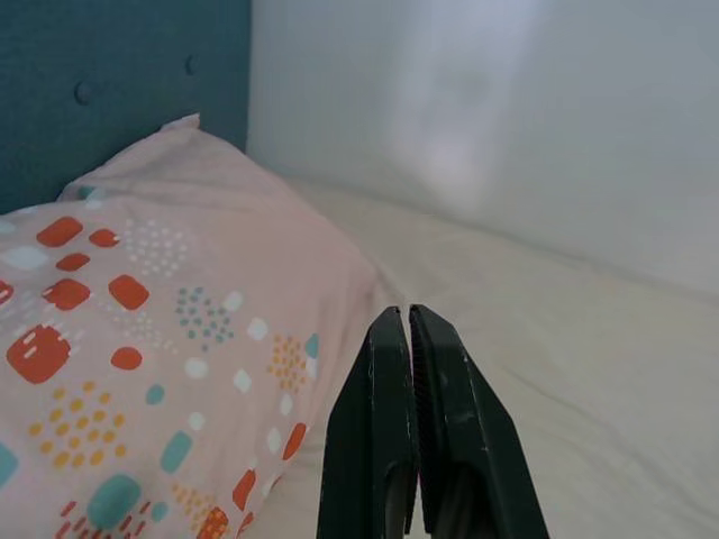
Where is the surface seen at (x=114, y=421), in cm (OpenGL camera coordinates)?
(-17.5, -11.1, -31.8)

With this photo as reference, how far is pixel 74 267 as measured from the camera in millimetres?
363

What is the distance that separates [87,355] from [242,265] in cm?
16.9

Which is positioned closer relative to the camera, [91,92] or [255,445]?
[255,445]

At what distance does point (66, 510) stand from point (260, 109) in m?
0.798

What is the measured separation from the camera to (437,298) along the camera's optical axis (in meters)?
0.760

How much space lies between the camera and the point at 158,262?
41.5cm

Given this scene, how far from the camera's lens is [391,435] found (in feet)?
0.232

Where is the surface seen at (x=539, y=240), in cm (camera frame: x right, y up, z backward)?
(37.8, 5.1, -95.9)

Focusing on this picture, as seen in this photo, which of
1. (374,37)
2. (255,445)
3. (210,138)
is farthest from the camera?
(374,37)

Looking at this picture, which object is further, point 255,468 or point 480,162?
point 480,162

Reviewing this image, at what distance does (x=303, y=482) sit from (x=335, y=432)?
0.450 meters

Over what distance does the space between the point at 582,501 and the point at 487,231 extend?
21.99 inches

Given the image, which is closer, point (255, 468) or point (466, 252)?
point (255, 468)

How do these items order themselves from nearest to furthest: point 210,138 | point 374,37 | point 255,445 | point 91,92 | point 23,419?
point 23,419
point 255,445
point 91,92
point 210,138
point 374,37

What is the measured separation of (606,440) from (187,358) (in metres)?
0.531

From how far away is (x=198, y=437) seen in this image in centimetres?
35.8

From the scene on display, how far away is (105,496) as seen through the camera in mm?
295

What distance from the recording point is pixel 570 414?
610 millimetres

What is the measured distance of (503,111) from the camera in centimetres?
84.5

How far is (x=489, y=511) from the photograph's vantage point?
0.206 ft

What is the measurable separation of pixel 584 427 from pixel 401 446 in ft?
2.067

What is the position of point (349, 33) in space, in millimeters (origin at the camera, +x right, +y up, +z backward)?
(-21, 427, -830)
